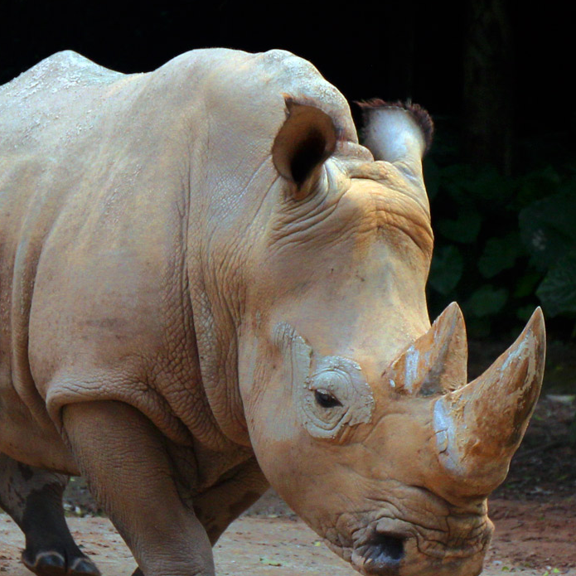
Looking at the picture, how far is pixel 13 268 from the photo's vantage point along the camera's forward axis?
932 centimetres

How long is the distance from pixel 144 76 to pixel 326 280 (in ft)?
6.61

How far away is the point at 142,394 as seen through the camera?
28.1 feet

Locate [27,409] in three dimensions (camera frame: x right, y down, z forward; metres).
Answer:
(-0.98, 0.45, 9.63)

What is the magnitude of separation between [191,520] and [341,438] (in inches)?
65.0

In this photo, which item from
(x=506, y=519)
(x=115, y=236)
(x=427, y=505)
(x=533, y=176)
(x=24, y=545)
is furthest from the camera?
(x=533, y=176)

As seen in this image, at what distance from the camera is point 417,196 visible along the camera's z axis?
8.33 meters

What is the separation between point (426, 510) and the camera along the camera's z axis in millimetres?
7133

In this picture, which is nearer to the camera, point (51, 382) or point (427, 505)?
point (427, 505)

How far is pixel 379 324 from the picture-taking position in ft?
24.8

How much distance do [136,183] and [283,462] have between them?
1.40 meters

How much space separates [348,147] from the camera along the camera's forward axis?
8490 millimetres

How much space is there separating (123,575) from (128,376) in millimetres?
3440

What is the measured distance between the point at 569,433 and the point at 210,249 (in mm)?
10474

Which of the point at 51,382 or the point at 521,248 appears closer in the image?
the point at 51,382

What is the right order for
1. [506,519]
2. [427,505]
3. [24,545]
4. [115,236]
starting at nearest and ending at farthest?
1. [427,505]
2. [115,236]
3. [24,545]
4. [506,519]

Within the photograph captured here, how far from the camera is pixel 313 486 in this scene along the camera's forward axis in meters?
7.65

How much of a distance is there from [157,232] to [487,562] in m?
5.11

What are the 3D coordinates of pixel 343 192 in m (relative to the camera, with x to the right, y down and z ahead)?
(0.17, -0.30, 8.02)

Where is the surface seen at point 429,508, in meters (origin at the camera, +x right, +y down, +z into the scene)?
(0.39, 0.61, 7.12)

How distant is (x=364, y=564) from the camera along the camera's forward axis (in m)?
7.35

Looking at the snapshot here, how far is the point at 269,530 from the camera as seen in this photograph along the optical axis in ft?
48.2

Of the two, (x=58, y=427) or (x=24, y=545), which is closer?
(x=58, y=427)
